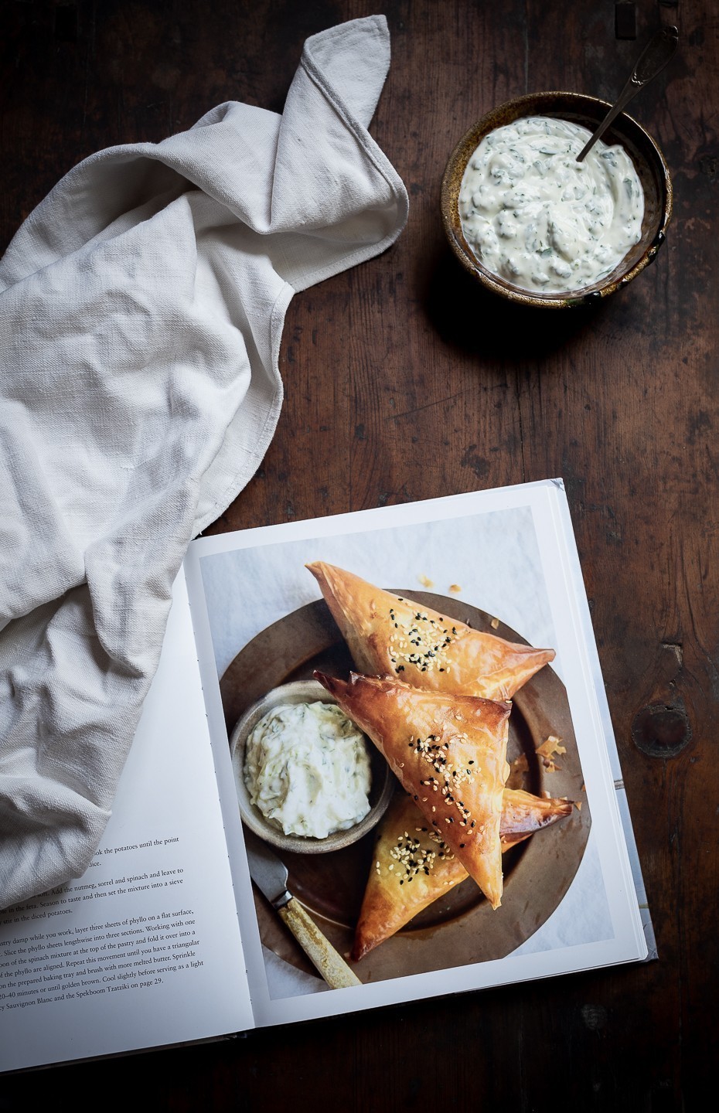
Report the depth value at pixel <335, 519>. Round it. ~54 centimeters.
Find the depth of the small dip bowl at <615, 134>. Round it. ~51 centimeters.
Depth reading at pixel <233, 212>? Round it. ~52 centimeters.
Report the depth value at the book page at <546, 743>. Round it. ~53 centimeters.
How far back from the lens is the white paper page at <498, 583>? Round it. ~53 centimeters.
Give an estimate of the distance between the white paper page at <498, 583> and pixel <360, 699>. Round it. ~9 centimeters.
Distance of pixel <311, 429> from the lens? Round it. ~54 centimeters.
